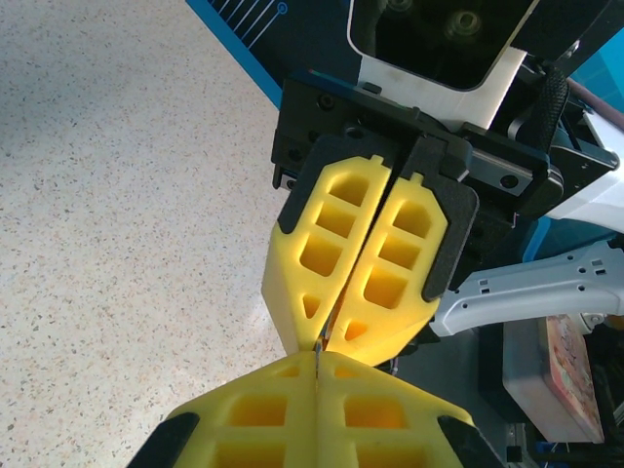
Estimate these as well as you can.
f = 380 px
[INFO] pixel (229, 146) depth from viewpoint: 21.1 inches.
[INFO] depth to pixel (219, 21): 25.3 inches.
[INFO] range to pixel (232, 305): 17.3 inches.
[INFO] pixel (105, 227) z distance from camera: 14.7 inches.
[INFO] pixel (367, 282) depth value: 4.2 inches.
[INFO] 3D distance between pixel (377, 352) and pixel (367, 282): 0.8 inches.
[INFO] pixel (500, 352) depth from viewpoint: 27.8 inches.
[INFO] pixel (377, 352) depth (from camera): 4.1 inches.
